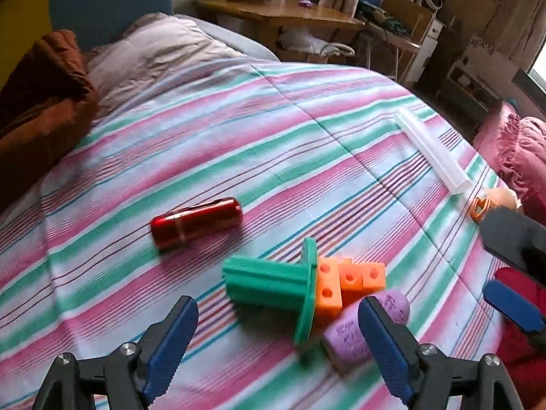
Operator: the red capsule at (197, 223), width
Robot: About 2.4 centimetres
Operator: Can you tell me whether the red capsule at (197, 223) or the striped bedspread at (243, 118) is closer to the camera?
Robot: The red capsule
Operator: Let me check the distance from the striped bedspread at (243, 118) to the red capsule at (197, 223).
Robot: About 15.4 centimetres
